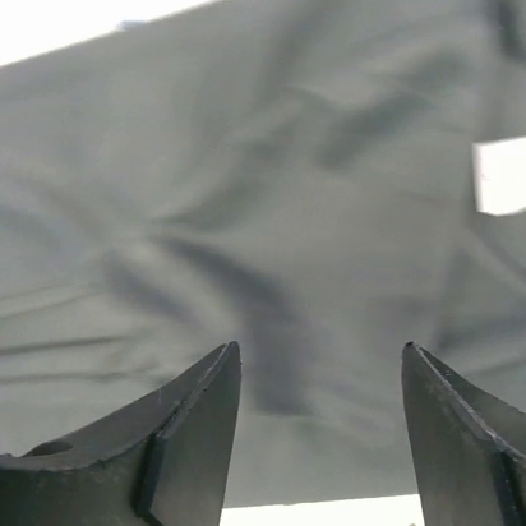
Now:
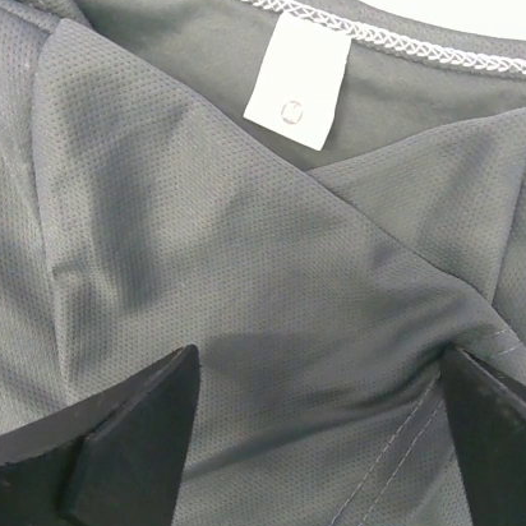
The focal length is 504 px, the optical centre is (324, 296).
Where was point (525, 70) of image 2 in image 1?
out of view
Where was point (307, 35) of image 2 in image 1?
out of view
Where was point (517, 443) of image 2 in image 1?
on the gripper
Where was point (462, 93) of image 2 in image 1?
out of view
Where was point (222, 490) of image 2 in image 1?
out of view
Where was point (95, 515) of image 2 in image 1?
on the gripper
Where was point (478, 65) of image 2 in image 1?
out of view
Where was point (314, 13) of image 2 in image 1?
out of view
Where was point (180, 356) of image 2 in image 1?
on the gripper
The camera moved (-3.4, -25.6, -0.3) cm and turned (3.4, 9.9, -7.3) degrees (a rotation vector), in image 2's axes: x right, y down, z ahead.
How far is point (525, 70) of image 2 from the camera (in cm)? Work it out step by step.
Match in image 1: out of view, so can't triangulate
Depth by eye: about 13.5 cm
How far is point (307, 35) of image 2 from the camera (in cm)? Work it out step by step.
Match in image 1: out of view, so can't triangulate
Depth by eye: about 13.6 cm
